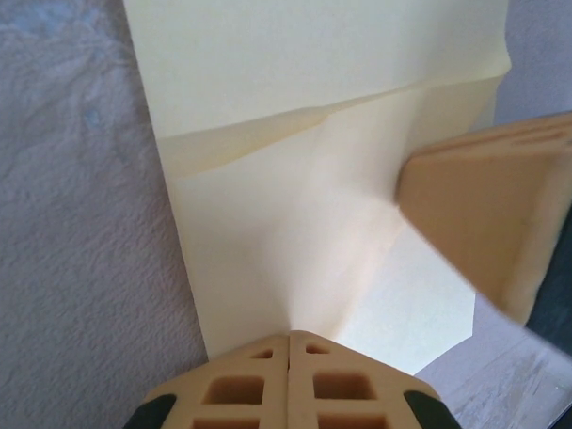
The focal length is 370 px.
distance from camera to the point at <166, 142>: 61 mm.
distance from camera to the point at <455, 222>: 79 mm.
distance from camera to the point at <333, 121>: 78 mm.
